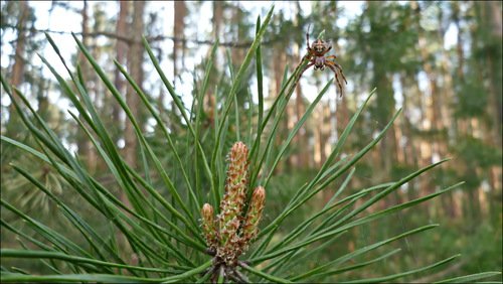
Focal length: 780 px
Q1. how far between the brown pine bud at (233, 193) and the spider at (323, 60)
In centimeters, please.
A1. 4.3 cm

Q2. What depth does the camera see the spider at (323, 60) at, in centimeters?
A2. 21.0 cm

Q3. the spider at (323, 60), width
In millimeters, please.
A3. 11 mm

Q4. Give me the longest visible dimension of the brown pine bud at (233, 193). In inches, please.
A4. 1.1 in

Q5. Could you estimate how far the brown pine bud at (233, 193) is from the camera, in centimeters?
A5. 20.3 cm

